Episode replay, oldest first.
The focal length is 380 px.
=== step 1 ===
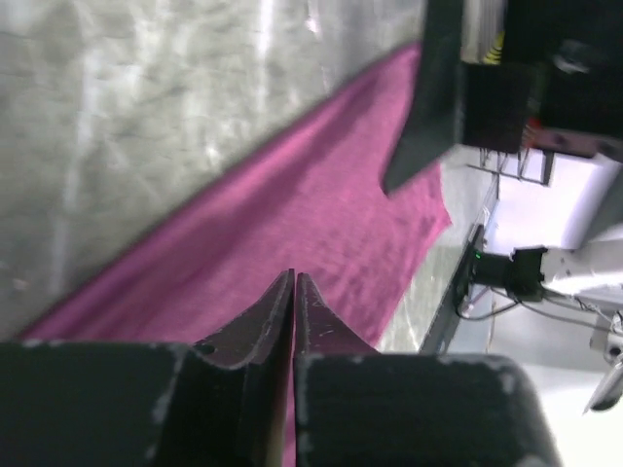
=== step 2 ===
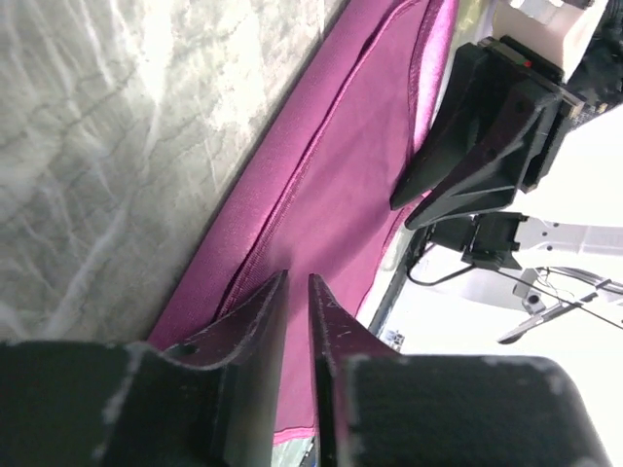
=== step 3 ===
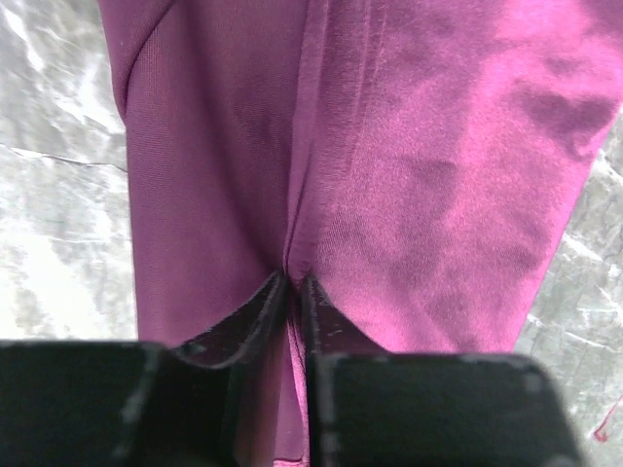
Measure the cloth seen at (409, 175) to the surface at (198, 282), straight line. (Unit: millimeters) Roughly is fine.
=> Roughly 90 mm.
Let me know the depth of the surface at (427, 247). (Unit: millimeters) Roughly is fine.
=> Roughly 148 mm.
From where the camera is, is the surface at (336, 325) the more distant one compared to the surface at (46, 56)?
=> No.
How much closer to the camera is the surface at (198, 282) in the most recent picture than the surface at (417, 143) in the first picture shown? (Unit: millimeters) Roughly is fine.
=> 58 mm.
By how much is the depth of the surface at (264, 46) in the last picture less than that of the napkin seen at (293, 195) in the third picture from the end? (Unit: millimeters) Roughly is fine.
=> 108 mm.
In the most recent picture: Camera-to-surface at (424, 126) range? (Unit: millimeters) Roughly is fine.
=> Roughly 132 mm.
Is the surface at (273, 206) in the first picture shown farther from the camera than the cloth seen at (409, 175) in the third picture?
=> Yes.
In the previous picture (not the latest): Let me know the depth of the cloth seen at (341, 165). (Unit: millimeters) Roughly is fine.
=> Roughly 169 mm.
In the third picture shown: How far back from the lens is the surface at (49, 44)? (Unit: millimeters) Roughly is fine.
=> Roughly 123 mm.
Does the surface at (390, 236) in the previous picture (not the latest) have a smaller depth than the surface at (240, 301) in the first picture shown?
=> No.
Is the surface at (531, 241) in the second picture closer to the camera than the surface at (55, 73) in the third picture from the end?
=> No.
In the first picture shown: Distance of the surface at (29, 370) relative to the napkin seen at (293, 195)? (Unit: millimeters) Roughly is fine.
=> Roughly 202 mm.
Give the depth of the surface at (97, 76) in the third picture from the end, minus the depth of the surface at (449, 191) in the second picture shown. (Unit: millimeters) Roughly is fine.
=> -135 mm.
